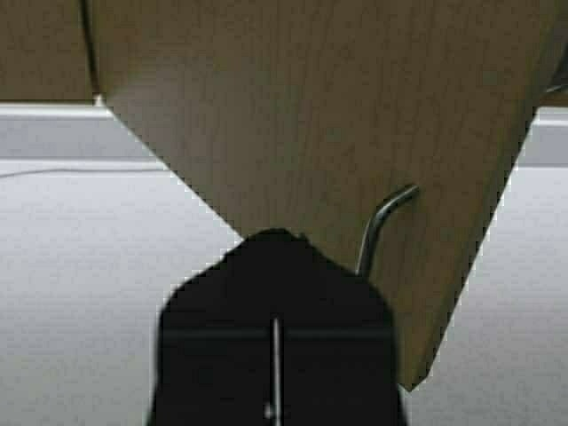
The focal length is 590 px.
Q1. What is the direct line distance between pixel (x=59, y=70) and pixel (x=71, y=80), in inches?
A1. 0.5 in

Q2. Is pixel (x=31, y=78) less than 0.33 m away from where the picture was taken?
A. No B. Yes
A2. A. No

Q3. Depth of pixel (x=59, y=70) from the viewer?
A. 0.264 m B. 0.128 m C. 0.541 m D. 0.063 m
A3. C. 0.541 m

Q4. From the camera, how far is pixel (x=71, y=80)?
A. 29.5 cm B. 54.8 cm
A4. B. 54.8 cm

